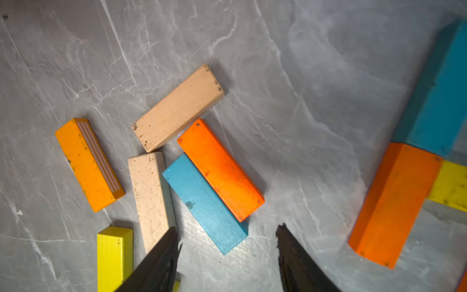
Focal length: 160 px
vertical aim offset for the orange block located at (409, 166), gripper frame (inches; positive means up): 0.6
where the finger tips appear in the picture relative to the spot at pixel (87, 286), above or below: above
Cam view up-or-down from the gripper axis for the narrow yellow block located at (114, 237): down
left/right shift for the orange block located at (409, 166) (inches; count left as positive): -5.4
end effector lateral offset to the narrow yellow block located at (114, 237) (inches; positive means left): 4.5
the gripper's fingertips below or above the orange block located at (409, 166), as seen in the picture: below
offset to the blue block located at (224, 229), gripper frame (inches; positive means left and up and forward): (0.2, -1.7, 1.5)
